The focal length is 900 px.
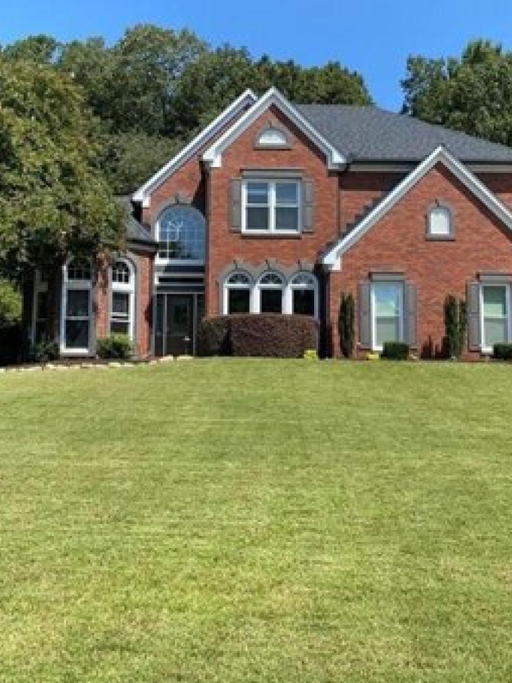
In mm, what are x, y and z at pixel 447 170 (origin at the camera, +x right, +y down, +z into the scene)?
(5608, -5013, 26230)

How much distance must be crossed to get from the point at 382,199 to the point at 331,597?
21.8 m

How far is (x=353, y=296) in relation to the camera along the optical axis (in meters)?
26.1

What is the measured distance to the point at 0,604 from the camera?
5861mm

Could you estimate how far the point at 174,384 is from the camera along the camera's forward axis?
17.3 meters

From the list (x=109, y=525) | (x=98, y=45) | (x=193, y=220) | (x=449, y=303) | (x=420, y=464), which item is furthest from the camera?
(x=98, y=45)

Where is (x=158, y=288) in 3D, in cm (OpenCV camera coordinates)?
(-315, -173, 2936)

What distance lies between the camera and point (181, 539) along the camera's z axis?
7231 millimetres

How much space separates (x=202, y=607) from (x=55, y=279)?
2234cm

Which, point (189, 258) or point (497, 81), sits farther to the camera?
point (497, 81)

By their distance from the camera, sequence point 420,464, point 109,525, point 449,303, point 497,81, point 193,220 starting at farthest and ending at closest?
point 497,81 > point 193,220 > point 449,303 > point 420,464 > point 109,525

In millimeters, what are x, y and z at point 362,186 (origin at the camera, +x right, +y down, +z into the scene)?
(3455, -5032, 29050)

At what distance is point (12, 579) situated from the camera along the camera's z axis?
6310mm

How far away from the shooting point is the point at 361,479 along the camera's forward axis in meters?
9.45

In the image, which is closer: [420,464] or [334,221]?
[420,464]

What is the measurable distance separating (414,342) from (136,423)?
1470 centimetres

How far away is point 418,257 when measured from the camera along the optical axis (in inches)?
1035

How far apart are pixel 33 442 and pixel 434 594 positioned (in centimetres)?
655

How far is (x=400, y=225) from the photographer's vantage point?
2633cm

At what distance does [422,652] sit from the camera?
5.25m

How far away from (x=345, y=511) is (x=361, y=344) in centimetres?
1796

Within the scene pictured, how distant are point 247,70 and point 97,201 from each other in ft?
113

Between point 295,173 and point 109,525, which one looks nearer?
point 109,525
